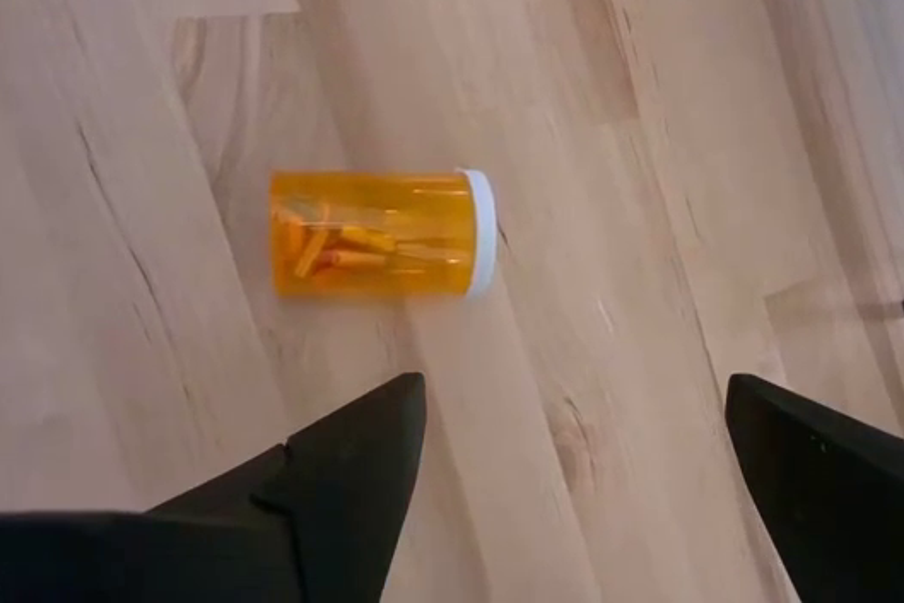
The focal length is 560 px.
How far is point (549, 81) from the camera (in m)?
0.242
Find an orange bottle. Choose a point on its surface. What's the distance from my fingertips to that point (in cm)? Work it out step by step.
Where the fingertips would meet: pixel (583, 393), depth ≈ 10.9 cm
Orange bottle: pixel (381, 236), depth ≈ 18.0 cm
Forward = object depth − fingertip depth = 18.0 − 10.9 = 7.1 cm
Right of the fingertips ≈ -5.9 cm
Down from the fingertips ≈ -3.9 cm
Distance = √(forward² + right² + down²) = √(7.1² + (-5.9)² + (-3.9)²) = 10.0 cm
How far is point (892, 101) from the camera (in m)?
0.355
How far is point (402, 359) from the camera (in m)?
0.203
